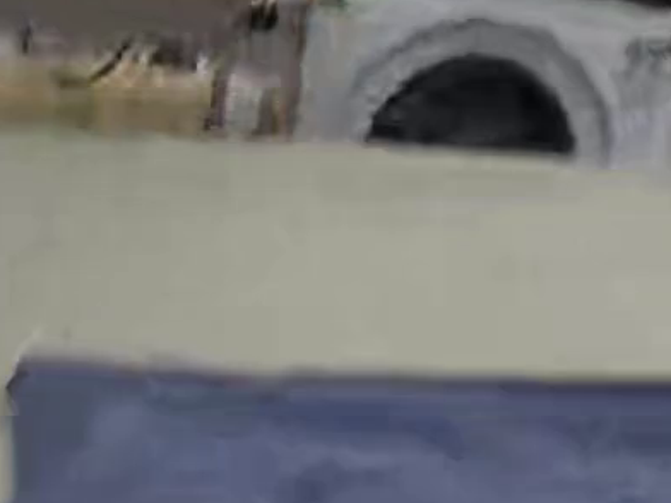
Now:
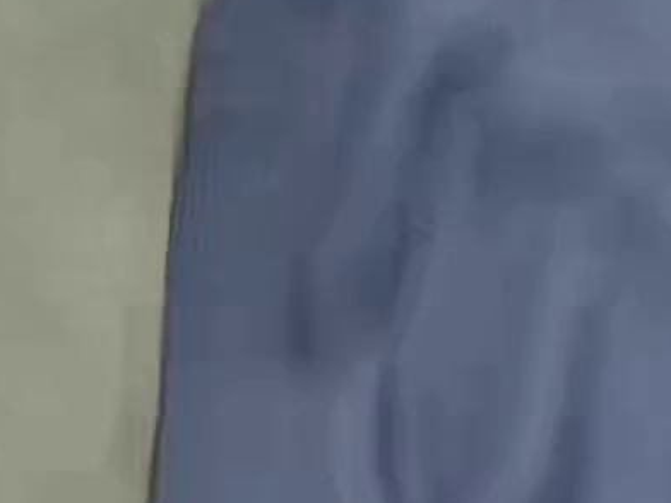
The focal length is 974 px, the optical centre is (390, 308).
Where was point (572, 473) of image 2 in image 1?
out of view
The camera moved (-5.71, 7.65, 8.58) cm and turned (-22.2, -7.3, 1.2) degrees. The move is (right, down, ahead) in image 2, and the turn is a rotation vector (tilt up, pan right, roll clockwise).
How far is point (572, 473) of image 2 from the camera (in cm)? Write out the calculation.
Same point in image 1: out of view, so can't triangulate
Depth by eye ≈ 17.0 cm
